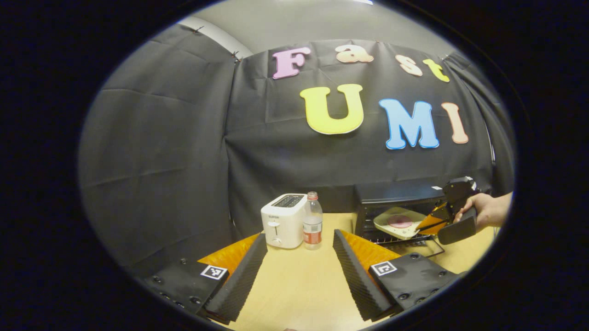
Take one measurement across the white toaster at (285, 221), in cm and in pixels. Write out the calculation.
Real size ≈ 13.3 cm
Endpoints: (262, 221), (303, 221)
Size in the image = 303 - 262 = 41 px
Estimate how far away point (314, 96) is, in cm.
75.6
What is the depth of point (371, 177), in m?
0.699
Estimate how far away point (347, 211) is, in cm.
75.1
